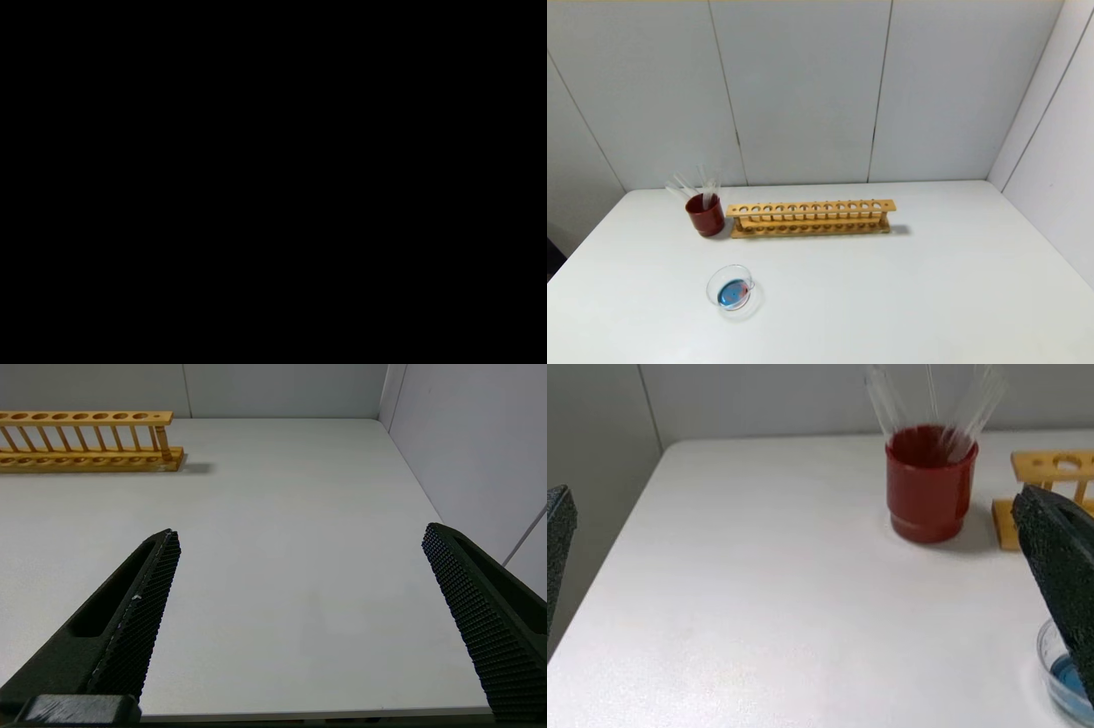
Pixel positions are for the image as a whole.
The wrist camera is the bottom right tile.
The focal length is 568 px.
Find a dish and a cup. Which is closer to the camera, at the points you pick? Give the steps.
Dish: pixel (1059, 677), depth: about 39.9 cm
Cup: pixel (929, 481), depth: about 49.4 cm
Compare the depths: 39.9 < 49.4
Answer: dish
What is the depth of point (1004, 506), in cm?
54.6
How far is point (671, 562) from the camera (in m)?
0.578
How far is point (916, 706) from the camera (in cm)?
40.8
